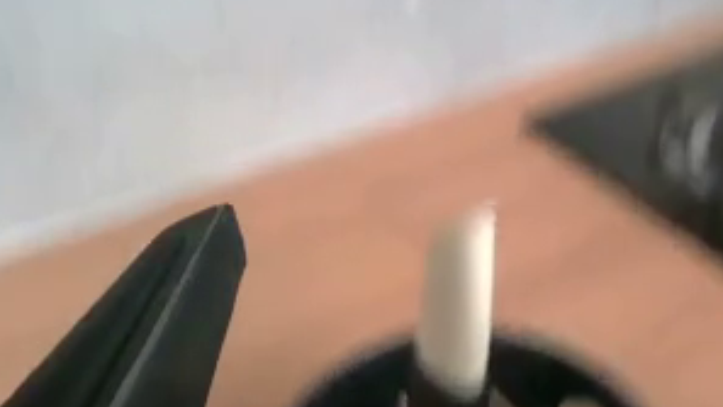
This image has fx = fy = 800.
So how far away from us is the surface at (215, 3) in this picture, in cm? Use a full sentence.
The distance between the lens and the surface at (215, 3) is 66.0cm.
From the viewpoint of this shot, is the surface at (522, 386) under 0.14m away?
No
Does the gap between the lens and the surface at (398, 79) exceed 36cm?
Yes
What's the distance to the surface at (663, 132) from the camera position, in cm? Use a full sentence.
In camera coordinates, the surface at (663, 132) has a depth of 75.0cm.
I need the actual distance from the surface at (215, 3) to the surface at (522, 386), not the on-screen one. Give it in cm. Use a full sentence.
The real-world distance between the surface at (215, 3) and the surface at (522, 386) is approximately 47.4cm.
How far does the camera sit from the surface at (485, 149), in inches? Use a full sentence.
The z-distance from the camera to the surface at (485, 149) is 30.0in.
